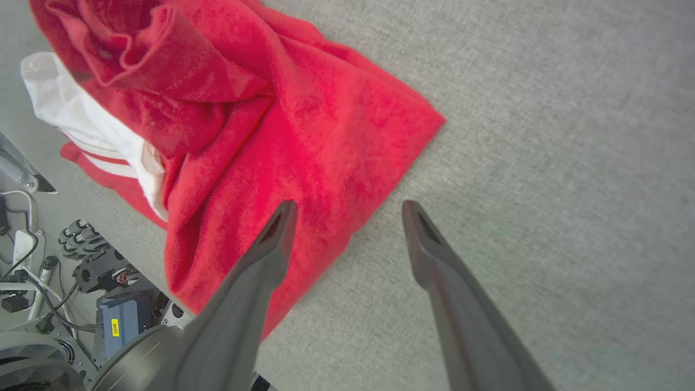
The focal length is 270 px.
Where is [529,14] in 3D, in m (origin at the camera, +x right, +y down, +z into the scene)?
(0.086, -0.082, 0.119)

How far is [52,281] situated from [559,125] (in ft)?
3.60

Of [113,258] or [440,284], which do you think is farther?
[113,258]

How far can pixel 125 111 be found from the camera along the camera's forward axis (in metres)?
0.12

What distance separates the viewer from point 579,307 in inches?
4.73

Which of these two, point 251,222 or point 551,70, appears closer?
point 551,70

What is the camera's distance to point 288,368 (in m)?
0.17

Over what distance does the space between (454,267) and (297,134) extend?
0.325 ft

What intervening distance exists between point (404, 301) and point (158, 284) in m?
0.19

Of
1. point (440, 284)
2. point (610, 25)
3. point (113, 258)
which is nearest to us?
point (440, 284)

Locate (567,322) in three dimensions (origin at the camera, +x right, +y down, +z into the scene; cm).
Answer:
(10.6, 6.3, 12.2)

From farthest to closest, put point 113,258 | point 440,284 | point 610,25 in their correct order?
point 113,258, point 610,25, point 440,284

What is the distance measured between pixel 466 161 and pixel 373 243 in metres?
0.06

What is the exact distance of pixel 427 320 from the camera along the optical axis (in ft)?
0.45

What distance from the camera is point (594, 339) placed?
0.12 metres

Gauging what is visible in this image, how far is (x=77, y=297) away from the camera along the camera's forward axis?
649 mm

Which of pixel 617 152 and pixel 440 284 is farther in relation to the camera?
pixel 617 152

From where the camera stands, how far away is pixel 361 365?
15.2cm

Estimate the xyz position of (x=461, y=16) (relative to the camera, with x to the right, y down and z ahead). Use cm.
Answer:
(5.6, -8.5, 12.5)

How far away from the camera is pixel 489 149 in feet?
0.41

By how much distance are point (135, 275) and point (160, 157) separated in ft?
1.61

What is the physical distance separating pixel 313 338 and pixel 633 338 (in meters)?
0.16

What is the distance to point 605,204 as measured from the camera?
0.376 ft
